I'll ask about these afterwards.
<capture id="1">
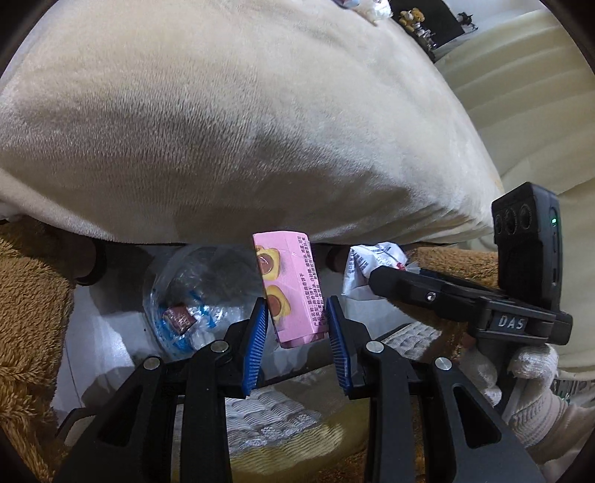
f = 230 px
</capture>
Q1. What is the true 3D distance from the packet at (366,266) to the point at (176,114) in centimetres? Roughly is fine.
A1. 14 centimeters

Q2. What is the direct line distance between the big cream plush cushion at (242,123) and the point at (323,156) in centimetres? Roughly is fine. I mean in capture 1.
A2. 5 centimeters

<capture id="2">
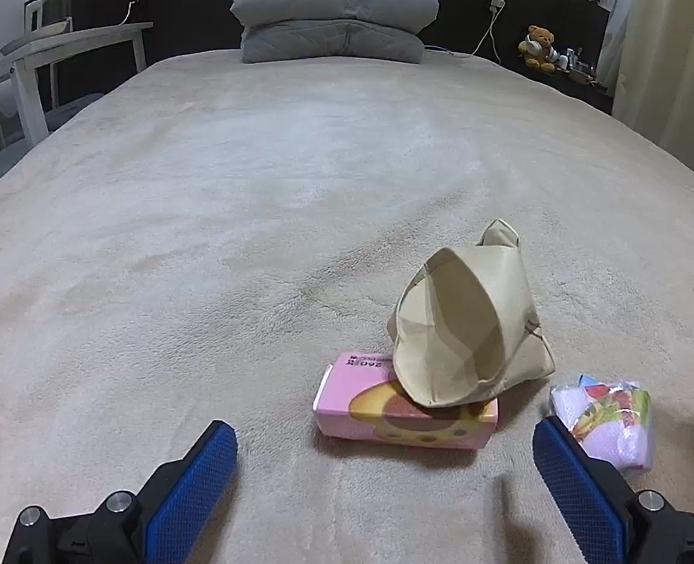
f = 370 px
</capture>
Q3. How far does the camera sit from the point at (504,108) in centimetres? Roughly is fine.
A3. 61 centimeters

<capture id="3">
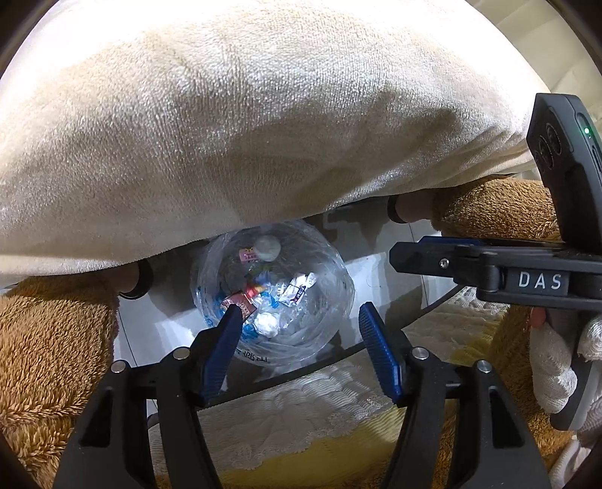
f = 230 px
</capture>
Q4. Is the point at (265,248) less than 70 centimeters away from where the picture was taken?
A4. Yes

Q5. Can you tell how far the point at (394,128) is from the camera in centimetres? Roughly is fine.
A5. 11 centimeters

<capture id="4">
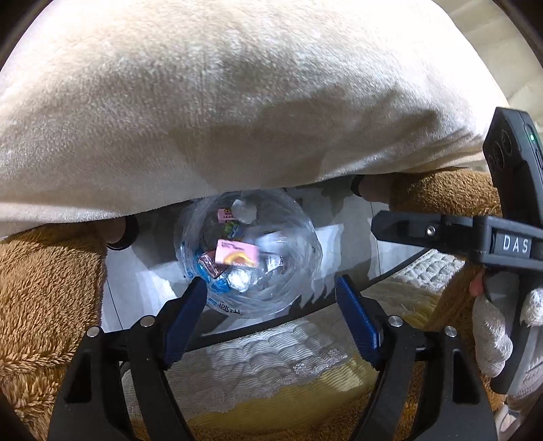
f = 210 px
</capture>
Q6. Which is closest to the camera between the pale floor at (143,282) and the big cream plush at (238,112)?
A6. The big cream plush

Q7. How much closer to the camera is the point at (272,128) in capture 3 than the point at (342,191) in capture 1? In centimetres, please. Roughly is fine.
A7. 8 centimeters

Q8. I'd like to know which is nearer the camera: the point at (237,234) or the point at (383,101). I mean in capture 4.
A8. The point at (383,101)

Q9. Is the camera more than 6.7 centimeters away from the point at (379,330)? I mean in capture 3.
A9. Yes

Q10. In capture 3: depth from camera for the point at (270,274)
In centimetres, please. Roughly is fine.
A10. 48 centimeters

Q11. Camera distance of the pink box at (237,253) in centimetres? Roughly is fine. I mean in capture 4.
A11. 45 centimeters

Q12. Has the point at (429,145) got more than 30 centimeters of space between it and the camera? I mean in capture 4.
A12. No

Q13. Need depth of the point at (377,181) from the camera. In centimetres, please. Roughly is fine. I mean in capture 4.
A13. 43 centimeters

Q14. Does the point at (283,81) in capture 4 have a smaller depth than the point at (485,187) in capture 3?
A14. Yes

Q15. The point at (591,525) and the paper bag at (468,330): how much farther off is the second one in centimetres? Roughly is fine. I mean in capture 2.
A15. 5 centimeters

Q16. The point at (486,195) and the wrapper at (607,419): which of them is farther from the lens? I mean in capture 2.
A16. The point at (486,195)

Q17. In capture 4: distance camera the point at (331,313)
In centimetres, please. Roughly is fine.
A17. 41 centimeters

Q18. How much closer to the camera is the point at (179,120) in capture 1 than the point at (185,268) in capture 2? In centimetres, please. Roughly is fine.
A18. 12 centimeters

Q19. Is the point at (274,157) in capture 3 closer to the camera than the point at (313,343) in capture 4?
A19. Yes

